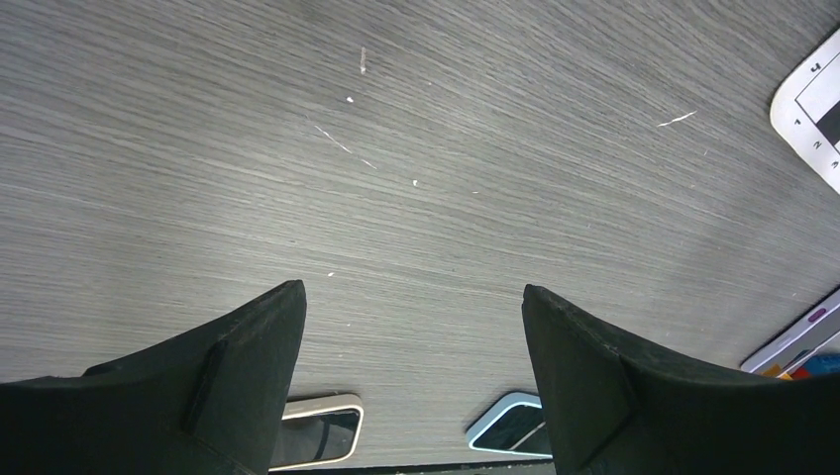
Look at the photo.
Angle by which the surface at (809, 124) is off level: 7 degrees
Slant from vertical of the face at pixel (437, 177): 90 degrees
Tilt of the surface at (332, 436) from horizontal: 1 degree
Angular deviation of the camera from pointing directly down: 40 degrees
